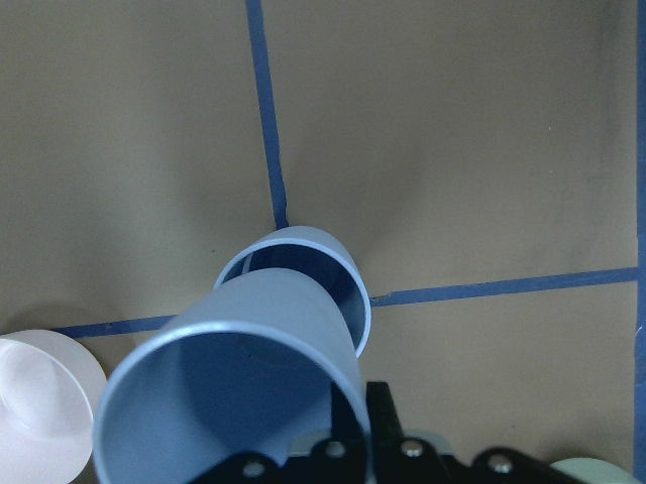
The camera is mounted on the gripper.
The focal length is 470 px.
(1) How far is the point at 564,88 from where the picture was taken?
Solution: 30.0 centimetres.
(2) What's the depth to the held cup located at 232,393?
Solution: 21.8 centimetres.
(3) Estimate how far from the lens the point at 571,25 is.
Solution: 29.3 centimetres.
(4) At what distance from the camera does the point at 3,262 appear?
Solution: 34.5 centimetres.
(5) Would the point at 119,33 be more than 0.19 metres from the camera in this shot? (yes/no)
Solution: Yes.
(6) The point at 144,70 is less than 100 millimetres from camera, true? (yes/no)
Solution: No.
